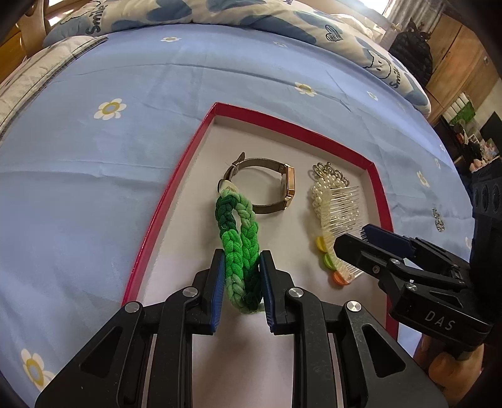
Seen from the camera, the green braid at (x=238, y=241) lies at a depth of 5 in.
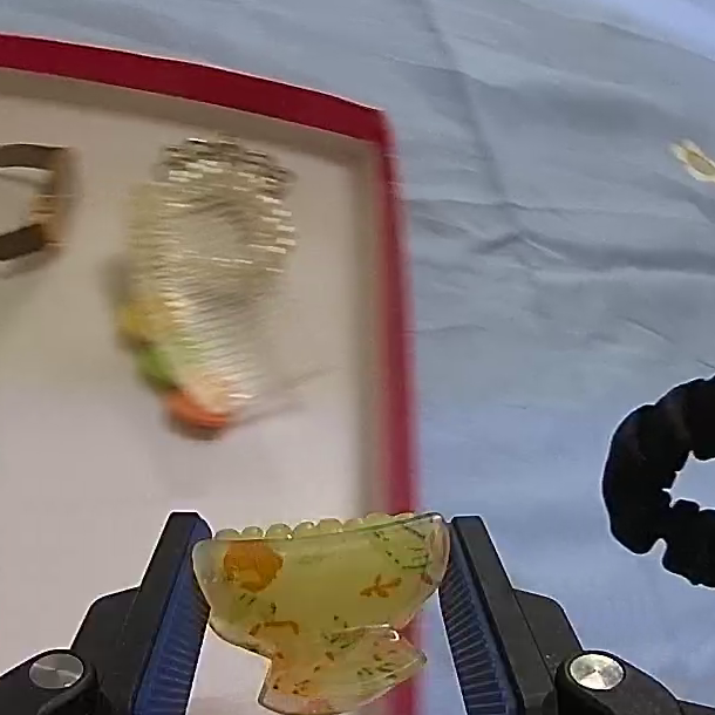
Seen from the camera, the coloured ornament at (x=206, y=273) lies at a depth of 10 in.
